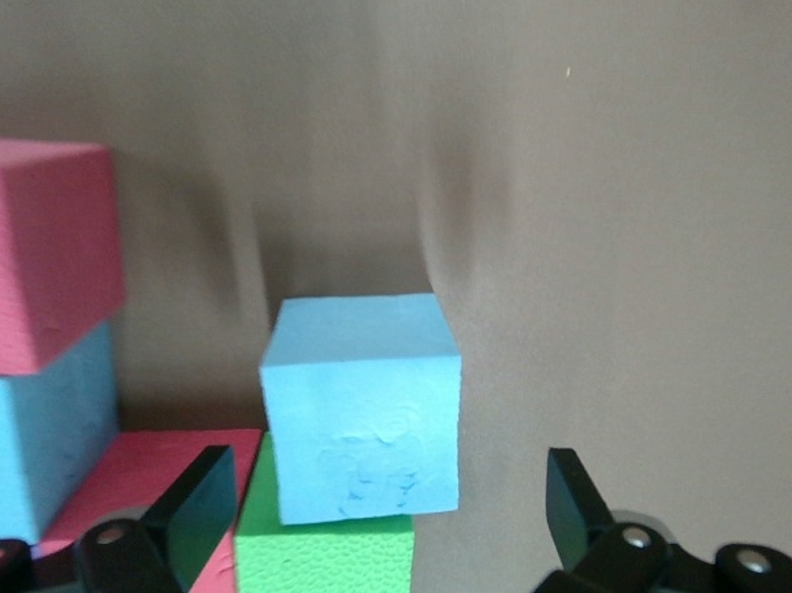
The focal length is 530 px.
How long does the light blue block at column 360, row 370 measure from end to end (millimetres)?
78
